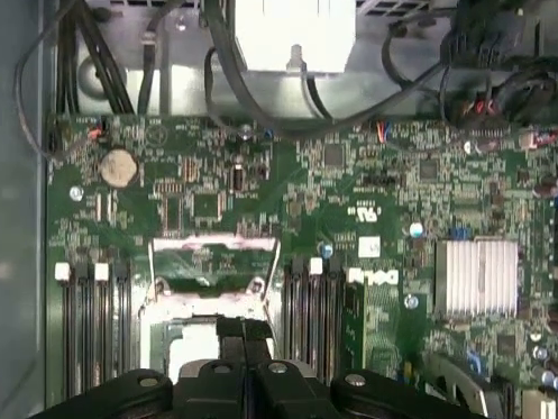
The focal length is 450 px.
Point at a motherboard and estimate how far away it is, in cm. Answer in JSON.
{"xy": [389, 251], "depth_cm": 26.5}
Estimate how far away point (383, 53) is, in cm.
25.4
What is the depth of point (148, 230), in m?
0.254
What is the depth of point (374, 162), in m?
0.264
